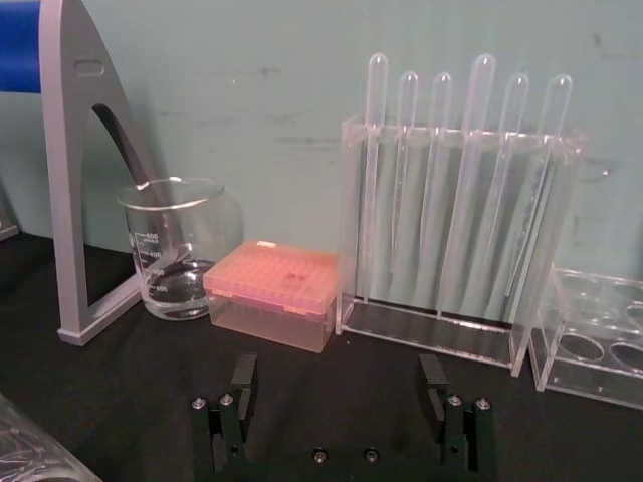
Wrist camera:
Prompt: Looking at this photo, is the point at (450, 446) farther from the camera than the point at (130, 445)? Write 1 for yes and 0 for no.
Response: 0

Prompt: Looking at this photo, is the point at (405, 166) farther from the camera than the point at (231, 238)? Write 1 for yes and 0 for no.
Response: 0

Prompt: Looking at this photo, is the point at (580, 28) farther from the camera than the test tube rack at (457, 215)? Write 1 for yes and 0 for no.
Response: 0

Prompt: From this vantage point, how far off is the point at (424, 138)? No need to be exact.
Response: Somewhere near 302 mm.

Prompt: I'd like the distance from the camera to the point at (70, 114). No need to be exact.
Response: It's roughly 303 mm from the lens.

